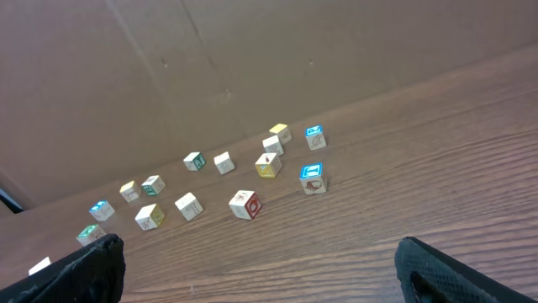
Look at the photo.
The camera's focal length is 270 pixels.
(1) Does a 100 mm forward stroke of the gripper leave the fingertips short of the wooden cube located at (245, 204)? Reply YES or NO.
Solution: YES
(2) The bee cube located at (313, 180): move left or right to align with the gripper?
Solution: left
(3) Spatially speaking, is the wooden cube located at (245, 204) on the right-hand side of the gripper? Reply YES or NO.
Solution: NO
